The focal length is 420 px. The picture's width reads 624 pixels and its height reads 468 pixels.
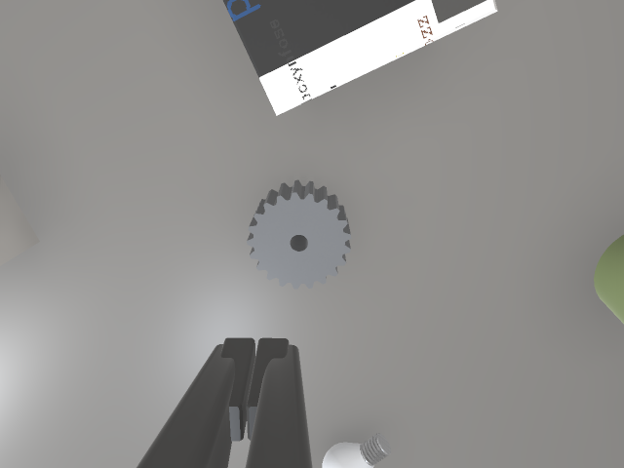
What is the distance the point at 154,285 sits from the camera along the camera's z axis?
0.661ft

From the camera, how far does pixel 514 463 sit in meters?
0.241

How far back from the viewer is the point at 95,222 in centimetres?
19.0

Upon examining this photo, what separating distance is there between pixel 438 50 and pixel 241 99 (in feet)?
0.264

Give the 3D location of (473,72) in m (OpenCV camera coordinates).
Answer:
(0.064, -0.064, 0.165)

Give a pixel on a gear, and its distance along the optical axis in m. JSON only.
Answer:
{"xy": [306, 221], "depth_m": 0.167}

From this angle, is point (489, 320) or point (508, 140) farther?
point (489, 320)

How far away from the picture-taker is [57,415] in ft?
0.762

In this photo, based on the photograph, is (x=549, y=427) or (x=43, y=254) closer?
(x=43, y=254)

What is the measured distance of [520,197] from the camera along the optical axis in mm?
183

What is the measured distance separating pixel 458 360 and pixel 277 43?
179 mm

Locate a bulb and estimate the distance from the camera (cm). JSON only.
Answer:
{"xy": [357, 453], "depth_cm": 21.9}

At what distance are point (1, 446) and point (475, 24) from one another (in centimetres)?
32.6

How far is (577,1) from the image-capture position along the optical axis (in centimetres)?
15.6

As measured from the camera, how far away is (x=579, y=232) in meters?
0.189

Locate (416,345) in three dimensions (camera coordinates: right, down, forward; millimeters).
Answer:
(54, 57, 212)

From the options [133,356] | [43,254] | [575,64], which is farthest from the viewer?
[133,356]

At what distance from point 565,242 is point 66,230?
9.04 inches

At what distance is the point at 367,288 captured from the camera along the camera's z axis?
0.659ft
